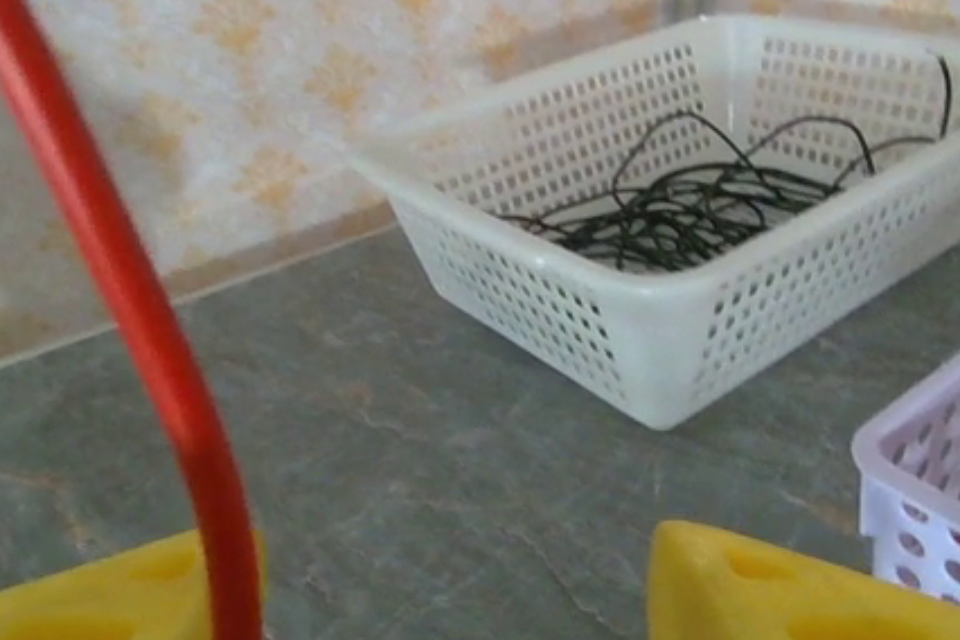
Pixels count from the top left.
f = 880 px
Compute the distance from the fingertips to the white basket at 656,343.
Options: 19.6 centimetres | 39.6 centimetres | 27.8 centimetres | 56.4 centimetres
Answer: 27.8 centimetres
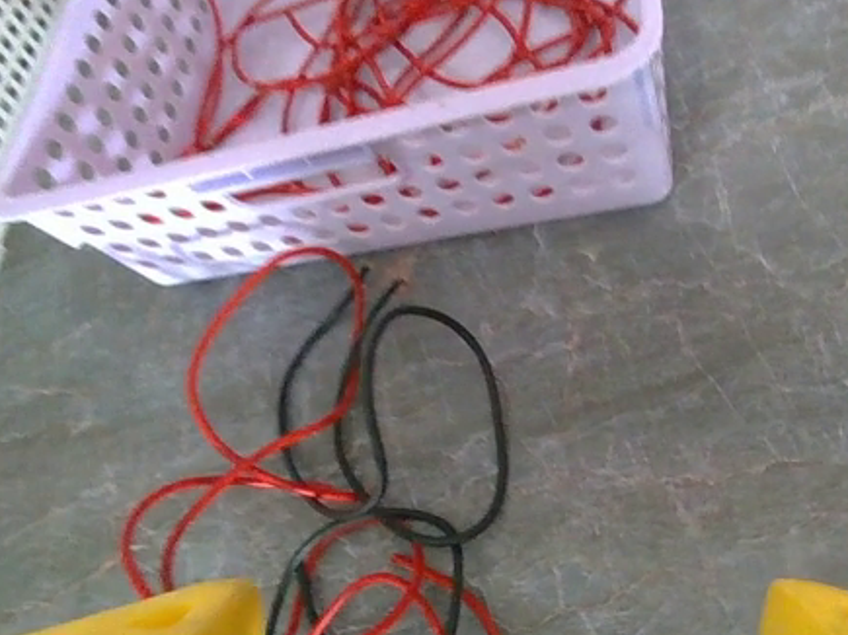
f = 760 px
Compute the distance from the fingertips to the white basket at 556,143.
Options: 17.8 centimetres | 30.7 centimetres
Answer: 17.8 centimetres
